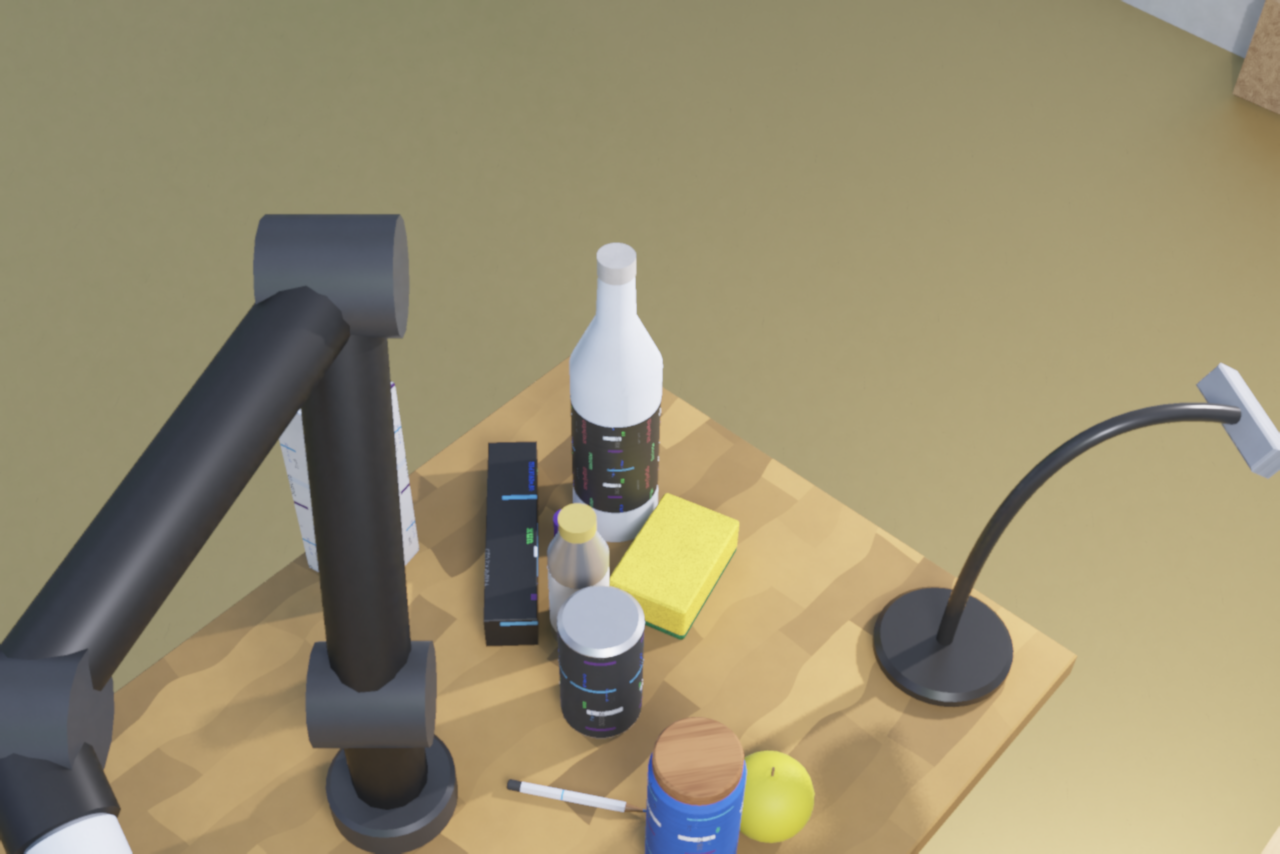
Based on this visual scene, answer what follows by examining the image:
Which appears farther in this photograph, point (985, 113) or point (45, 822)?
point (985, 113)

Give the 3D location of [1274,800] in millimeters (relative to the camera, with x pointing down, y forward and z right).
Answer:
(488, 1983, 829)

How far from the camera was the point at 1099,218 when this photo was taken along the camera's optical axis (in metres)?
2.795

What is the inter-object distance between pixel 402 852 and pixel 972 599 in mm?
515

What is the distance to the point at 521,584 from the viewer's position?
127.1 cm

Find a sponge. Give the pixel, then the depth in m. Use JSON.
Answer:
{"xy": [676, 563], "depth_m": 1.285}

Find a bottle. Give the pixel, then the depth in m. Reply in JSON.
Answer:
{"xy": [616, 405], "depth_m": 1.223}

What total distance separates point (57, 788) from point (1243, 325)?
229.8 centimetres

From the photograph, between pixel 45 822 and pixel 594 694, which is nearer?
pixel 45 822

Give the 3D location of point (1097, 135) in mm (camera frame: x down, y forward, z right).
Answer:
(-570, 2969, 895)

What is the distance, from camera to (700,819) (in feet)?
3.391

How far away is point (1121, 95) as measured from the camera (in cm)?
306.3

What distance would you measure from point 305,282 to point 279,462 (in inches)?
60.11

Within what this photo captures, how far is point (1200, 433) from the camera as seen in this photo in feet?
7.968

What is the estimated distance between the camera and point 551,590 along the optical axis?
1.232 metres

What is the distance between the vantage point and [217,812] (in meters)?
1.165

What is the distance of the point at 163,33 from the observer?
316.3 cm

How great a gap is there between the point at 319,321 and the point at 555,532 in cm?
49.3

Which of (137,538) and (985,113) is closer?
(137,538)
